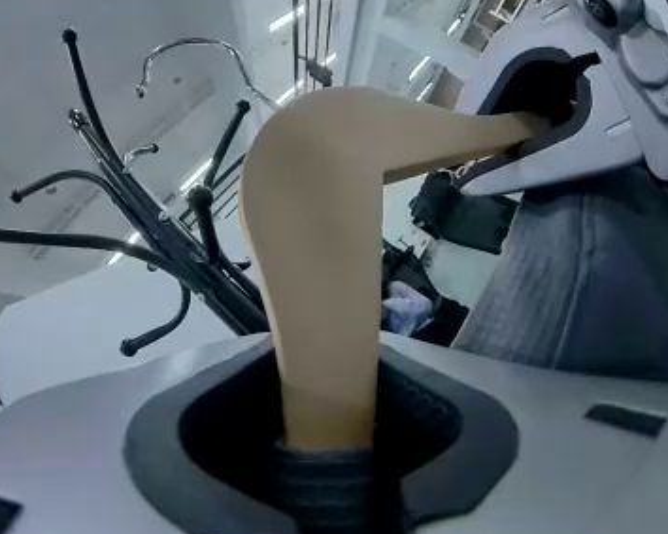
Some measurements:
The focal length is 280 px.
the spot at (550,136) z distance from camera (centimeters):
11.8
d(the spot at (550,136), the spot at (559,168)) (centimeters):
1.8
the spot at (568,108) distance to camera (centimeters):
13.2
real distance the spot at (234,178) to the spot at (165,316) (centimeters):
276.8
